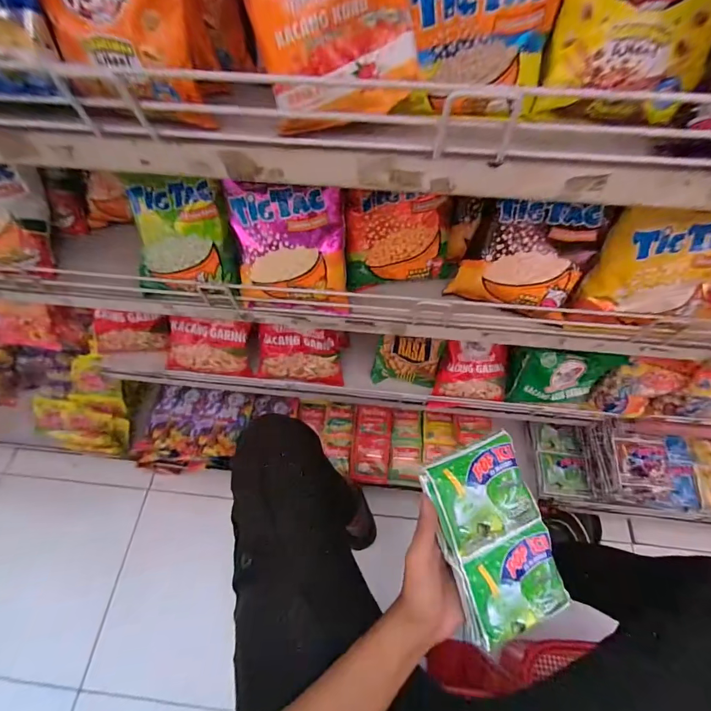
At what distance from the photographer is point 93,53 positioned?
225 mm

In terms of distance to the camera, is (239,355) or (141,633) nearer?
(239,355)

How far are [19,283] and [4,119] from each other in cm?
24.7

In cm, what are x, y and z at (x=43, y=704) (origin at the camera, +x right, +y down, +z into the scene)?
(-79.3, 88.5, 94.7)

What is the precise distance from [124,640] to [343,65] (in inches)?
46.72

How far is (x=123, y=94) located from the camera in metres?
0.229

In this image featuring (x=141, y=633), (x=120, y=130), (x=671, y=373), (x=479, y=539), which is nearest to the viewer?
(x=120, y=130)

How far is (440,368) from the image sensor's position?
0.604 metres

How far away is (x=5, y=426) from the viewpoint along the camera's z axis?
3.260ft

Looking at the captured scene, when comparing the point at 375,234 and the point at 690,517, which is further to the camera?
the point at 690,517

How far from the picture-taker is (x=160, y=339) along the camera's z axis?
0.652 meters

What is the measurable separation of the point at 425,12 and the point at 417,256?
209 millimetres

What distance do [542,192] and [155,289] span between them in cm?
40.1

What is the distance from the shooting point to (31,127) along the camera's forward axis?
0.847ft

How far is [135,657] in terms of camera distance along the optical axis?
89.0cm

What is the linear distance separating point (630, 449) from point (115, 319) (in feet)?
3.220

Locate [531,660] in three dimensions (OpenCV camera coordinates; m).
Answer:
(0.292, 0.507, 0.619)

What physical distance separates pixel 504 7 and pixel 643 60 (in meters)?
0.085

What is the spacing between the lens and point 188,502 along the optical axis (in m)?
1.044

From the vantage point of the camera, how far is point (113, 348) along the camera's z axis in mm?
655

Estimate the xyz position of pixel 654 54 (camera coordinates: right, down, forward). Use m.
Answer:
(0.168, -0.170, 0.210)

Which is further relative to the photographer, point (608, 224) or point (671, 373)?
point (671, 373)

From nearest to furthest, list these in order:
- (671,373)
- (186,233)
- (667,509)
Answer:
1. (186,233)
2. (671,373)
3. (667,509)
